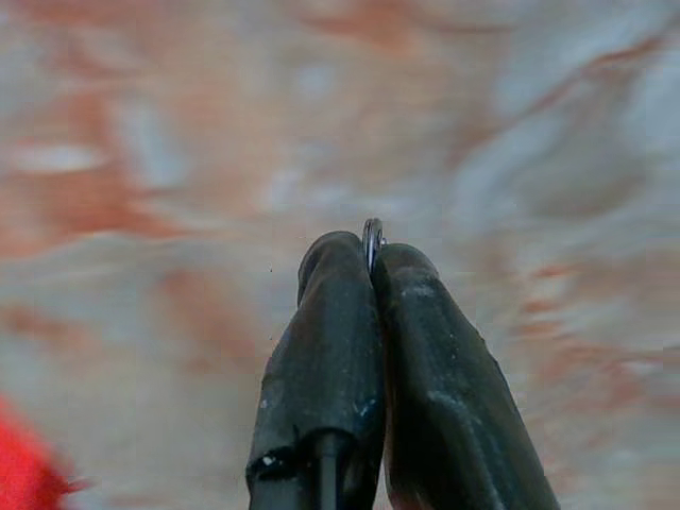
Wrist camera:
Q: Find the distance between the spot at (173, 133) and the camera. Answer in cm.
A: Approx. 17.6 cm.
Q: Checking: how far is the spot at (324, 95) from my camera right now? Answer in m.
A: Approx. 0.176 m.
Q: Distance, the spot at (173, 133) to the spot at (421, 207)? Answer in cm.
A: Approx. 11.6 cm.
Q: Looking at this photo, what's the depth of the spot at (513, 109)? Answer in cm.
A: Approx. 18.9 cm.
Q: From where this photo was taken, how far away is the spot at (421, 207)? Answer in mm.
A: Approx. 209 mm.
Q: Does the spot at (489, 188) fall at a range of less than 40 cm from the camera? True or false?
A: True.
